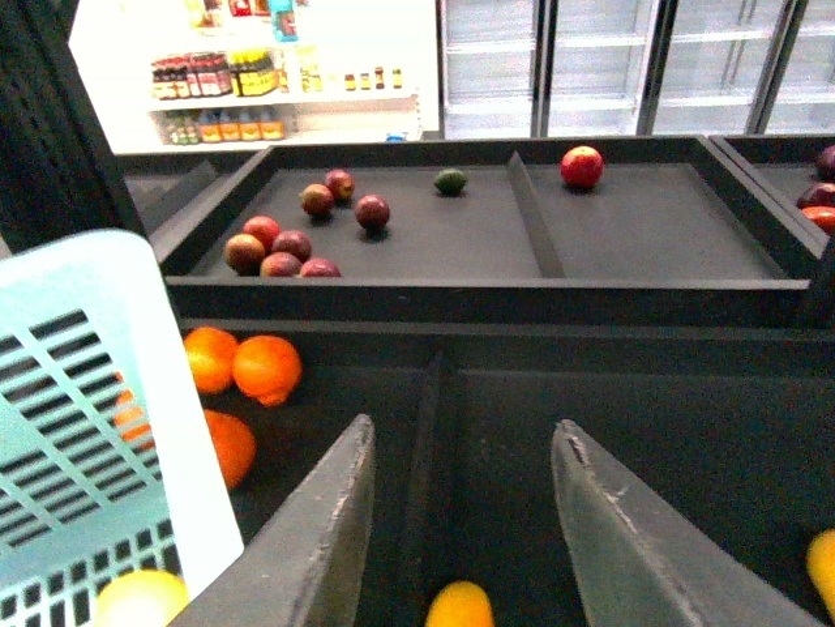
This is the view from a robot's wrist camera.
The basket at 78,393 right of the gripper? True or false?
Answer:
False.
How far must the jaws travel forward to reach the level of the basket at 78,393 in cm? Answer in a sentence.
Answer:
Looking down the gripper's axis, the fingertips are behind the basket at 78,393 by 16.2 centimetres.
